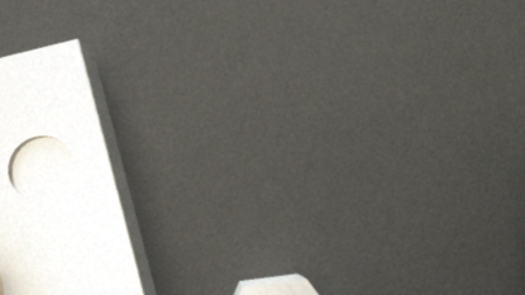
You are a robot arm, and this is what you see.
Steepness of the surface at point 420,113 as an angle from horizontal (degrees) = 0
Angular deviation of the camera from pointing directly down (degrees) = 11
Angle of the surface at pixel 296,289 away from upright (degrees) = 90
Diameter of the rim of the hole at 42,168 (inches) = 0.7
